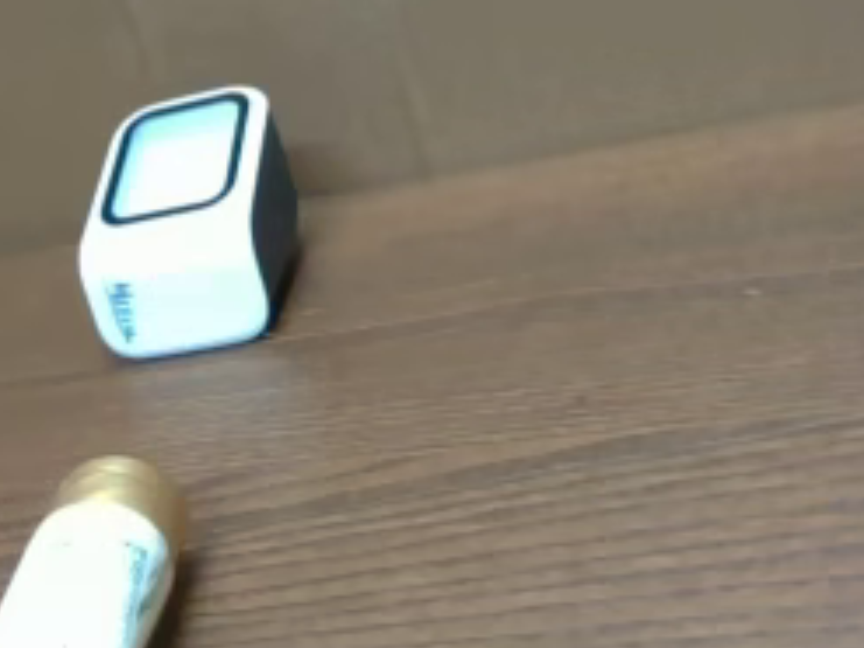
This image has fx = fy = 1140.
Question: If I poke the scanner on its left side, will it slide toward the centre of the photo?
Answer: yes

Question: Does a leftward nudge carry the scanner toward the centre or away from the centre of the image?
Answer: away from the centre

